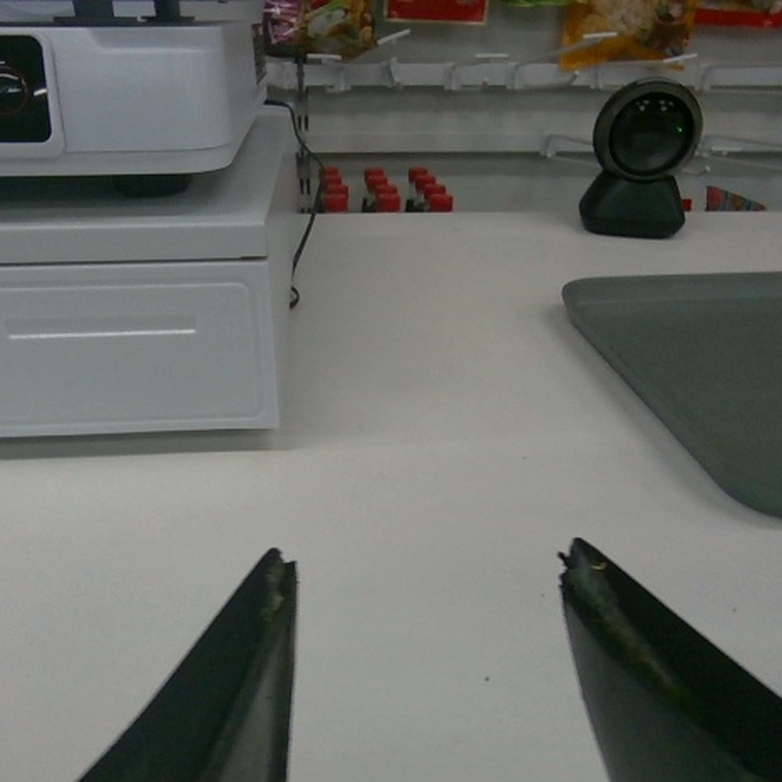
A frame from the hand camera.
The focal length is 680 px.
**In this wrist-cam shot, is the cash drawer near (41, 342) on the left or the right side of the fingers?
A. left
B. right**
A.

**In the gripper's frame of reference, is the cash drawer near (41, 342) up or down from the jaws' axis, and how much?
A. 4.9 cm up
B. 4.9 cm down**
B.

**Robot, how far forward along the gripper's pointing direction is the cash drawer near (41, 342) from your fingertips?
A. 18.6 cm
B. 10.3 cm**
A.

